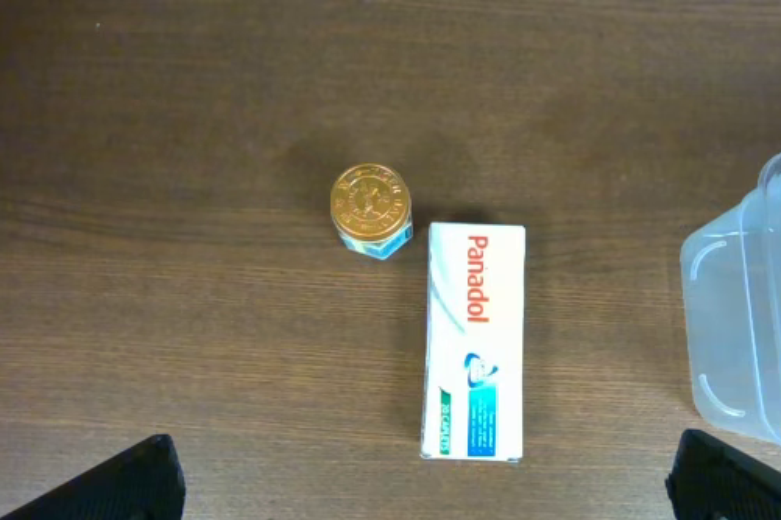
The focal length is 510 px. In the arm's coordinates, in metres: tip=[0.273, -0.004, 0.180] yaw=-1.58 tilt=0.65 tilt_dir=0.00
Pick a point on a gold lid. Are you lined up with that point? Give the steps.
Gold lid: at (370, 195)
Going straight down, the gripper lands at: (430, 413)
Gap right in the image ≈ -0.031 m
Gap up in the image ≈ 0.105 m
Image right, in the arm's axes = (cos(yaw), sin(yaw)) = (cos(-1.58), sin(-1.58)) = (-0.009, -1.000)
Image up, in the arm's axes = (-sin(yaw), cos(yaw)) = (1.000, -0.009)
Move = gap right × image right + gap up × image up = -0.031 × (-0.009, -1.000) + 0.105 × (1.000, -0.009) = (0.105, 0.030) m
Goal = tip + move = (0.273, -0.004) + (0.105, 0.030) = (0.378, 0.026) m
Length of the move = √(0.105² + 0.030²) = 0.109 m
Lined up (within 0.02 m)? 0.109 ≥ 0.02, so no
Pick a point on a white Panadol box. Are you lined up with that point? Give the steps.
White Panadol box: at (473, 390)
Going straight down, the gripper lands at: (430, 413)
Gap right in the image ≈ 0.021 m
Gap up in the image ≈ 0.012 m
Image right, in the arm's axes = (cos(yaw), sin(yaw)) = (cos(-1.58), sin(-1.58)) = (-0.009, -1.000)
Image up, in the arm's axes = (-sin(yaw), cos(yaw)) = (1.000, -0.009)
Move = gap right × image right + gap up × image up = 0.021 × (-0.009, -1.000) + 0.012 × (1.000, -0.009) = (0.012, -0.021) m
Goal = tip + move = (0.273, -0.004) + (0.012, -0.021) = (0.285, -0.025) m
Length of the move = √(0.012² + (-0.021)²) = 0.024 m
Lined up (within 0.02 m)? 0.024 ≥ 0.02, so no
